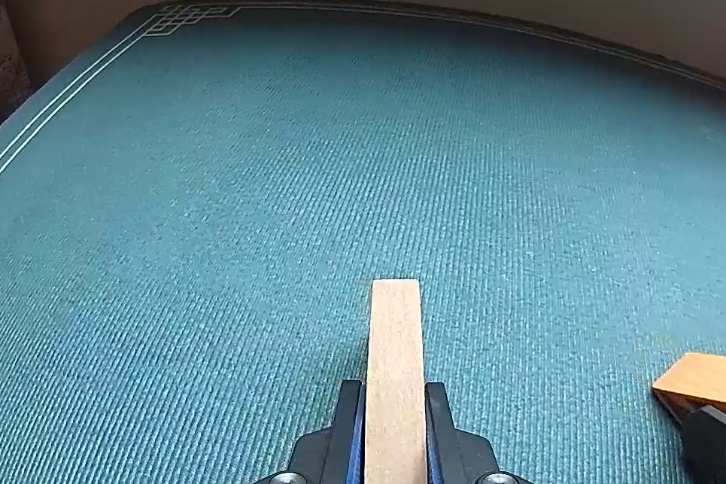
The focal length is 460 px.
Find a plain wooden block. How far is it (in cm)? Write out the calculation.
Pixel: (394, 418)
Edge pixels: (366, 397), (423, 397)
Size in pixels = 423 - 366 = 57 px
True size ≈ 1.3 cm
Depth = focal length × true size / size in pixels = 460 × 1.3 / 57 = 10.5 cm
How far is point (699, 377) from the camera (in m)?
0.130
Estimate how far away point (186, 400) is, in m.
0.130
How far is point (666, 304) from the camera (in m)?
0.166
